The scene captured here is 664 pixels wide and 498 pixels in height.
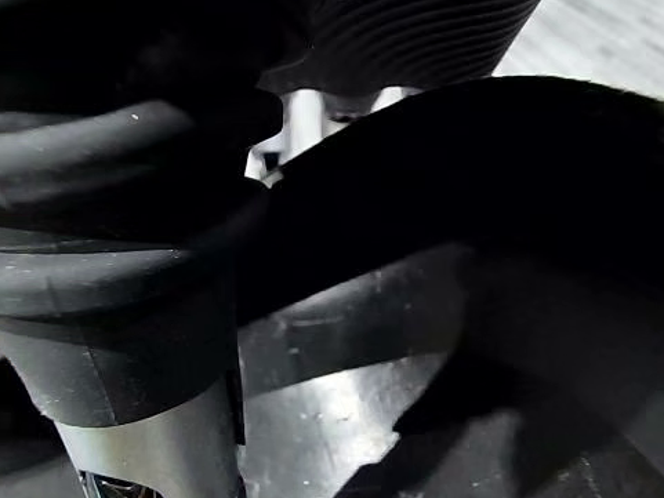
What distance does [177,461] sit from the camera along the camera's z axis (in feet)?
0.240

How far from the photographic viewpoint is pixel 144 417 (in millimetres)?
67

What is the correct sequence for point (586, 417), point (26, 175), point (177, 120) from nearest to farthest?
1. point (26, 175)
2. point (177, 120)
3. point (586, 417)

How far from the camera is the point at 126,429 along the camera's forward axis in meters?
0.069

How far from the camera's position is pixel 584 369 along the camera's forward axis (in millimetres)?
106

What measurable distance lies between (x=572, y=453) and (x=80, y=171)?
115 millimetres

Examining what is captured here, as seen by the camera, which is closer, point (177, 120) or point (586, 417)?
point (177, 120)

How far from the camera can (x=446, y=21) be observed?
15.8 cm

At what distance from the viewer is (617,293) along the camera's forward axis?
0.123 metres

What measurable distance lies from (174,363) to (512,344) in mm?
88

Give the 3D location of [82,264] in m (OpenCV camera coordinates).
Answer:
(-0.040, 0.002, 0.063)

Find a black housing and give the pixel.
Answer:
(501, 429)

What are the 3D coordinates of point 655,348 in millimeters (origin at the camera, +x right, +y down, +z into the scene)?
(76, 24, 110)

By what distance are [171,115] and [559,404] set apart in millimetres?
106

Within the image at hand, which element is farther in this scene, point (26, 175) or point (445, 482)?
point (445, 482)

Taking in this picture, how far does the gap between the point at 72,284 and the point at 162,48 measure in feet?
0.124

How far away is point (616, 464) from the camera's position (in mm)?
93

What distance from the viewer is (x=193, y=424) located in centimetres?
7.3
